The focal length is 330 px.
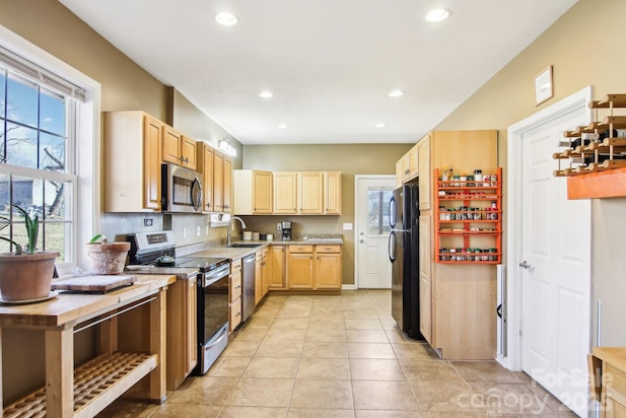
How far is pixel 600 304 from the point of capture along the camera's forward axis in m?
1.85

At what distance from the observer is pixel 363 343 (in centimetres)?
345

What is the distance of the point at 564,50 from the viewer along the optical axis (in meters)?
2.20

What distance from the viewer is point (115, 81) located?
2668 mm

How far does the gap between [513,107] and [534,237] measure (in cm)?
110

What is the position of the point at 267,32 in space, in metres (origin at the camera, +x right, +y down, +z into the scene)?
(-0.34, -1.30, 2.46)

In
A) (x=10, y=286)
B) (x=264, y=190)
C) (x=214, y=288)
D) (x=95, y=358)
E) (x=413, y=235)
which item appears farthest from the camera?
(x=264, y=190)

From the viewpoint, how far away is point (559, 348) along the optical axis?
7.76 feet

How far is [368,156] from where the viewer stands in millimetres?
6122

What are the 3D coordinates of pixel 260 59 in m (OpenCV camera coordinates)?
(-0.45, -1.29, 2.87)

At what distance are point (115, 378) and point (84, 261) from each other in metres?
0.88

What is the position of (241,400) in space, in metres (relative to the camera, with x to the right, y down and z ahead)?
(-0.51, 1.37, 2.37)

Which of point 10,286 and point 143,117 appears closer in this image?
point 10,286

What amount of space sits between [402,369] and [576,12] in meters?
2.85

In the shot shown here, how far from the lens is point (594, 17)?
6.38ft

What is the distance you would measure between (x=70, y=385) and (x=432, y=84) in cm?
365

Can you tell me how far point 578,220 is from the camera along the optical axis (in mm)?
2168

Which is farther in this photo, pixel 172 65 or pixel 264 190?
pixel 264 190

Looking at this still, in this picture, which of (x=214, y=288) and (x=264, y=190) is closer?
(x=214, y=288)

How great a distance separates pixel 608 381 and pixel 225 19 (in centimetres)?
278

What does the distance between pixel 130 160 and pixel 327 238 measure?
3941 millimetres

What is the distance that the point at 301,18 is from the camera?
2.28m

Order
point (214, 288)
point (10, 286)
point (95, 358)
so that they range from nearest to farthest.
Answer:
point (10, 286), point (95, 358), point (214, 288)
